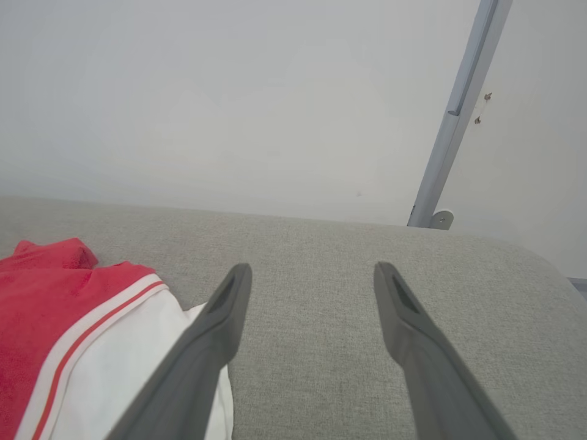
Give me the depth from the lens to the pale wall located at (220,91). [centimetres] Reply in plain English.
In this image, the depth of the pale wall located at (220,91) is roughly 41cm.
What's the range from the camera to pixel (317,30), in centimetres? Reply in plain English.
The distance from the camera to pixel (317,30) is 37cm.
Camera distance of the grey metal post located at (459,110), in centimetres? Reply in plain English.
The estimated depth of the grey metal post located at (459,110) from the camera is 44cm.
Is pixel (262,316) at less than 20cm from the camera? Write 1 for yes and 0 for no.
0
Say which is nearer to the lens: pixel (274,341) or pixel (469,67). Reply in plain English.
Comparing pixel (274,341) with pixel (469,67), the nearer to the camera is pixel (274,341).
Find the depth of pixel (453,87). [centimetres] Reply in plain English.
Along the camera's viewing axis, pixel (453,87) is 42cm out.
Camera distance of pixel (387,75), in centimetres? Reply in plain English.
Seen from the camera, pixel (387,75) lies at a depth of 39cm.
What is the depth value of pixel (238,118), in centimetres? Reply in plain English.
Relative to the camera, pixel (238,118) sits at a depth of 44cm.
